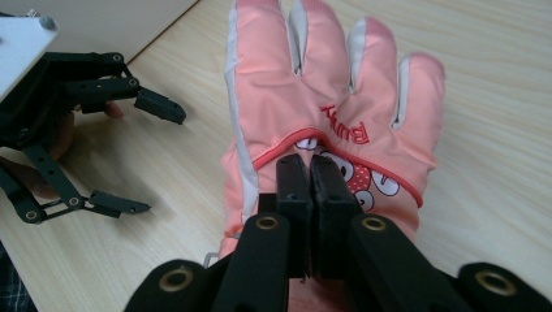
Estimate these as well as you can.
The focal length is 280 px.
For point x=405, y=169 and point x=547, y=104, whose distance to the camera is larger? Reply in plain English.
Point x=547, y=104 is deeper.

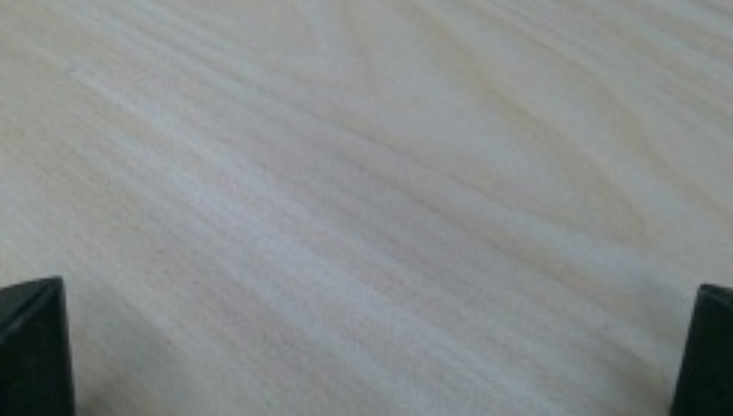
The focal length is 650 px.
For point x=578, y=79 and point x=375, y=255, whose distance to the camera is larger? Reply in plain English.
Point x=578, y=79 is deeper.

